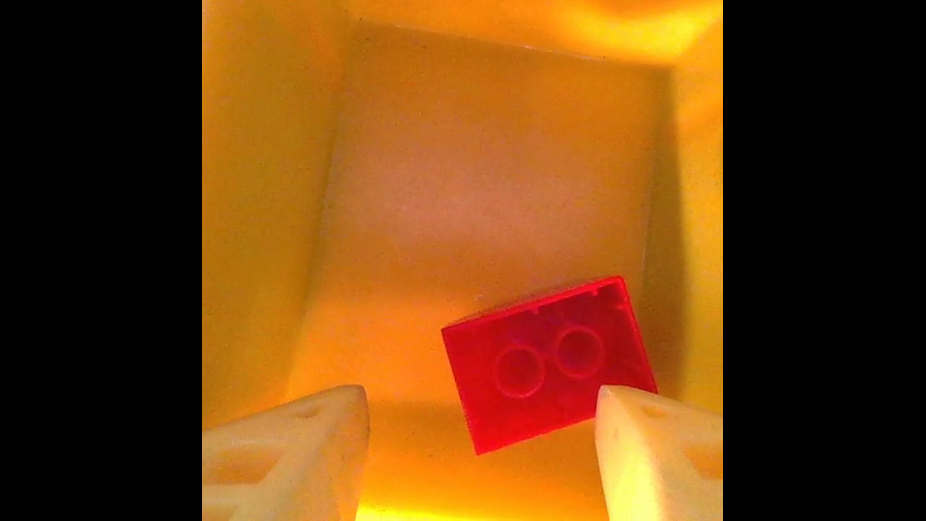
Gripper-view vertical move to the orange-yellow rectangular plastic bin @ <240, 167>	Up
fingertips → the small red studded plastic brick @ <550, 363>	1 inch
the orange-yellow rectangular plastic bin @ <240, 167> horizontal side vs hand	Left
